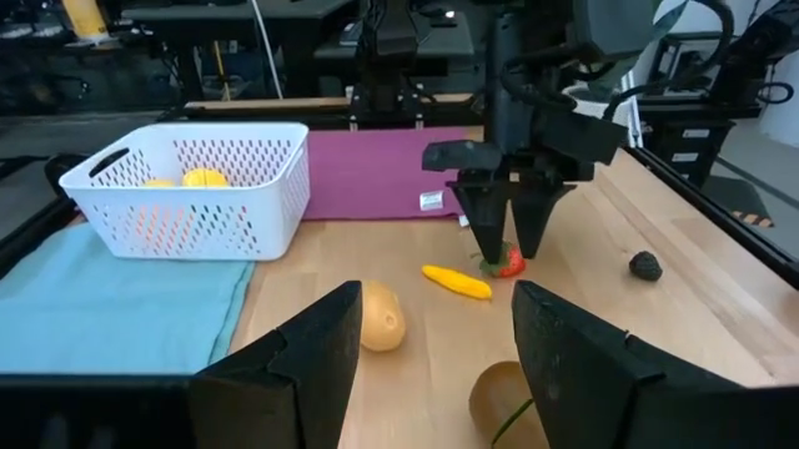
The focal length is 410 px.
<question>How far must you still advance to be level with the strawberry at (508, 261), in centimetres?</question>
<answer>22.4 centimetres</answer>
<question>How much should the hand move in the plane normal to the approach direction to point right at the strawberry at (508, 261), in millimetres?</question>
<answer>81 millimetres right, 91 millimetres down</answer>
